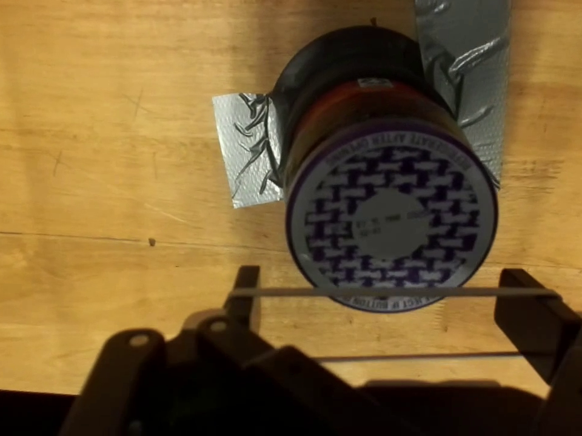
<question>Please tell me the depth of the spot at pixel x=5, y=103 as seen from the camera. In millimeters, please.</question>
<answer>around 268 millimeters</answer>
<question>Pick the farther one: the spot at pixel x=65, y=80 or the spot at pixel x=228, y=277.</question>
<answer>the spot at pixel x=228, y=277</answer>
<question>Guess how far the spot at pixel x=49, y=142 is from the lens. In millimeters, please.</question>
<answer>around 277 millimeters</answer>
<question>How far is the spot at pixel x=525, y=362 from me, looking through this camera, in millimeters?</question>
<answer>around 333 millimeters</answer>
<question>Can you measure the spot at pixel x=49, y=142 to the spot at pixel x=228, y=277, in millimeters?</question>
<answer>around 142 millimeters</answer>
